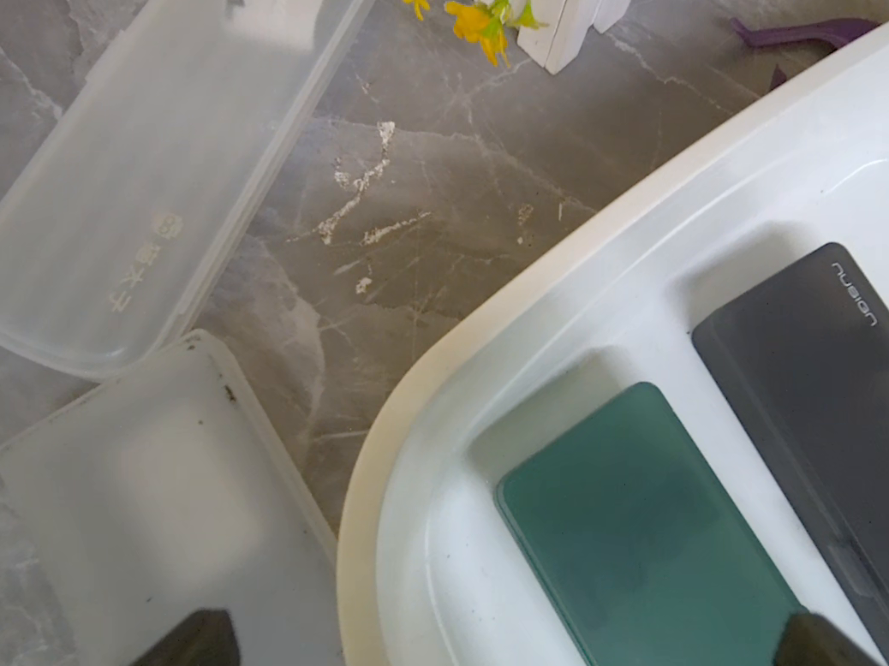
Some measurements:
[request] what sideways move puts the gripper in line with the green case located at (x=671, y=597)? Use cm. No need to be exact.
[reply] right by 6
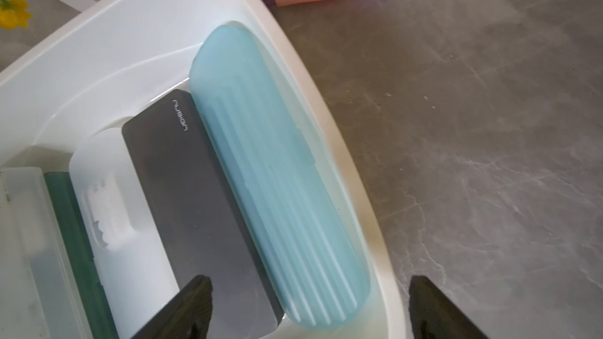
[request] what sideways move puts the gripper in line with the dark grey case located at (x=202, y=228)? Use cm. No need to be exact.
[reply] left by 9
